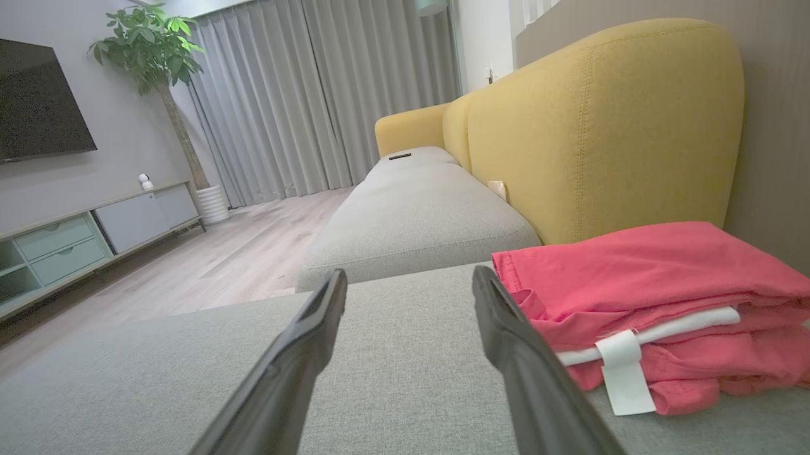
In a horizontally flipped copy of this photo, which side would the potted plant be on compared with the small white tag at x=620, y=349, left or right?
right
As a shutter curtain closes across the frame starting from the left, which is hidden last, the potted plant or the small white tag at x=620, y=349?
the small white tag
